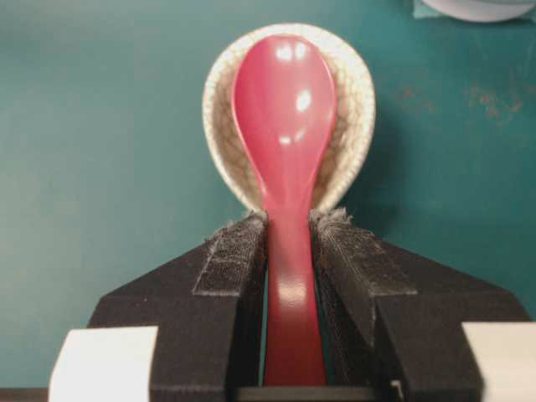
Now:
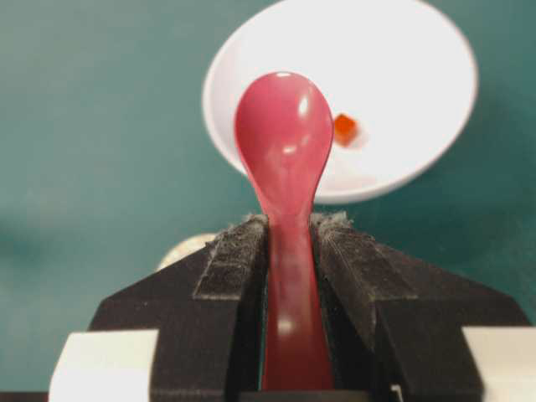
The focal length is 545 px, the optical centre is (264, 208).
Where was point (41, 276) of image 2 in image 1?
[38, 73]
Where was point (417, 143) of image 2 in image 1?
out of view
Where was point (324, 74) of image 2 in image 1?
out of view
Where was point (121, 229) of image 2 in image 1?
[162, 33]
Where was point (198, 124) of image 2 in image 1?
out of view
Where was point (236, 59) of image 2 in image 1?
out of view
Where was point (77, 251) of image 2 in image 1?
[95, 50]
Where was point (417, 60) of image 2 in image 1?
out of view
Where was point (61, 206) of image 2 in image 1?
out of view
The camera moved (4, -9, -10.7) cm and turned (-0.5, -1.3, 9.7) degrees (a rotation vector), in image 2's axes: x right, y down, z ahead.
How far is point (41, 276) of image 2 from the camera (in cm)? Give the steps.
Same point in image 1: (38, 73)
Lens distortion: small
With the camera's turn undone = (38, 73) rotated by (0.5, 1.3, -9.7) degrees = (32, 108)
Parallax in y = 108 − 276 = -168 px
Pixels from centre = 108 − 208 = -100 px
Depth = (focal length × move down − pixels from centre × move ahead) ÷ parallax = (545 × (-9) − (-100) × (-10.7)) ÷ (-168) = (-4905 − 1070) ÷ (-168) = -5975 ÷ (-168) = 35.6 cm
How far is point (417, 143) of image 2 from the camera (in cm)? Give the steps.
Same point in image 1: out of view, so can't triangulate
Estimated depth ≈ 32.4 cm
